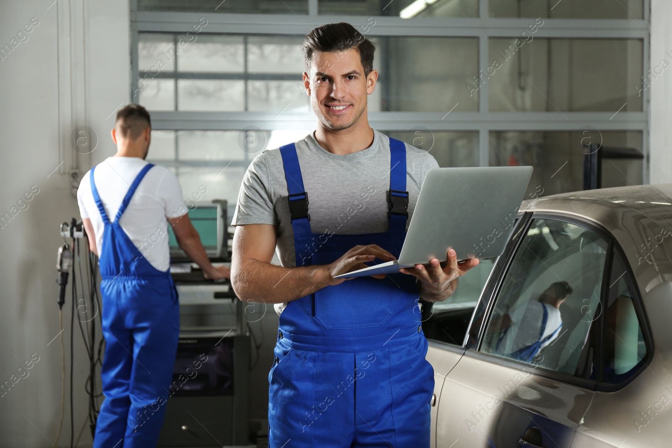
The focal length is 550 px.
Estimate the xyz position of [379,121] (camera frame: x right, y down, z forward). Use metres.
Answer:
(0.29, -0.70, 3.74)

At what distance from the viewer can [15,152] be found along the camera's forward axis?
130 inches

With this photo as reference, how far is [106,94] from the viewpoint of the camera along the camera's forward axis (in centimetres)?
335

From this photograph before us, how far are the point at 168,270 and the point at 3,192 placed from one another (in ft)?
4.55

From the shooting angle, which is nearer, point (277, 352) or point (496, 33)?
point (277, 352)

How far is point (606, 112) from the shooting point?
3.92m

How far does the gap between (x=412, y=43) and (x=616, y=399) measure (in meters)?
3.25

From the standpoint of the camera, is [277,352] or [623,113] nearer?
[277,352]

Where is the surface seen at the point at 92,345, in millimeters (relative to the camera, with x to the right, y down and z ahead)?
(-1437, 718, 3248)

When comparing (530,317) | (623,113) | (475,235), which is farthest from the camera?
(623,113)

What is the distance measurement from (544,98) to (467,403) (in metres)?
3.14

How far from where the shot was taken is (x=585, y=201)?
126 centimetres

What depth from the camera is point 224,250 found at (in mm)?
3119

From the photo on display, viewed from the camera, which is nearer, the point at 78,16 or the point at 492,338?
the point at 492,338

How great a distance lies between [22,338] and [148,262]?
4.47ft

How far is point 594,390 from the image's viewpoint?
3.42 ft

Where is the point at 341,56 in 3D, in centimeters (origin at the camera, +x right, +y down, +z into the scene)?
(1, -40, 132)

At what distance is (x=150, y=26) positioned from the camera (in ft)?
11.7

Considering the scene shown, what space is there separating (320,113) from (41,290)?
8.96 feet

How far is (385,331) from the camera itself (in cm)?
127

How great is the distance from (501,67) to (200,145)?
7.07 ft

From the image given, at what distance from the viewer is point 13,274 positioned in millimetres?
3311

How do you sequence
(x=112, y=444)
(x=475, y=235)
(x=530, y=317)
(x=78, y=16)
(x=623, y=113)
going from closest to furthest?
(x=475, y=235), (x=530, y=317), (x=112, y=444), (x=78, y=16), (x=623, y=113)
